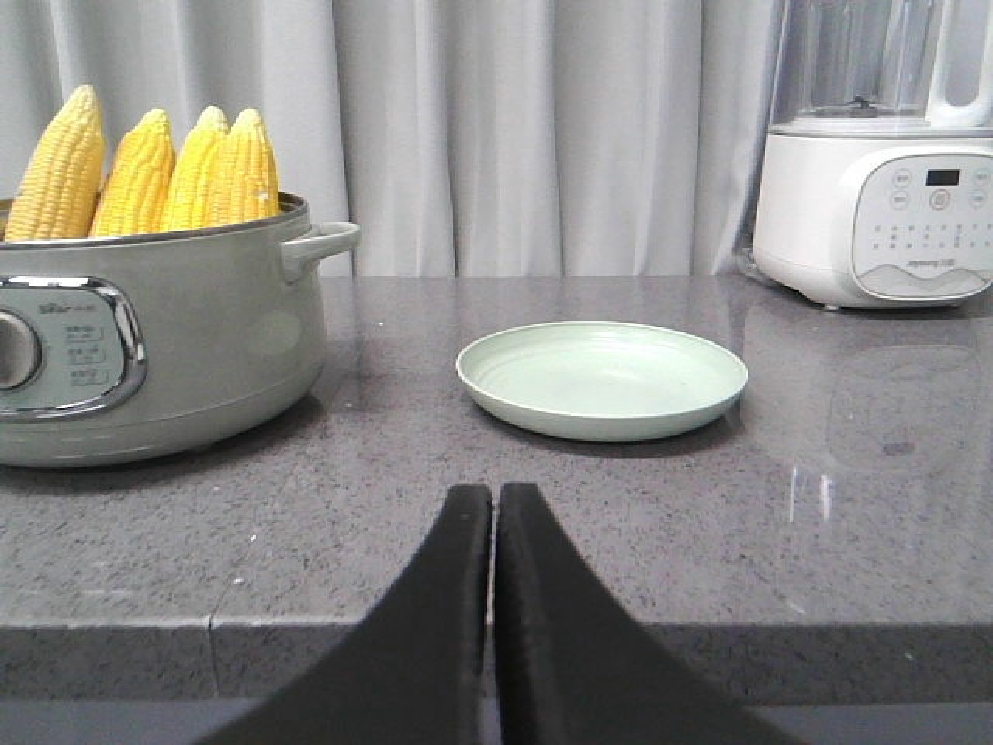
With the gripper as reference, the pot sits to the left.
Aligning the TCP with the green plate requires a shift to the right.
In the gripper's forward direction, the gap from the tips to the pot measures 11.0 in.
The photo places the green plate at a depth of 22.0 in.
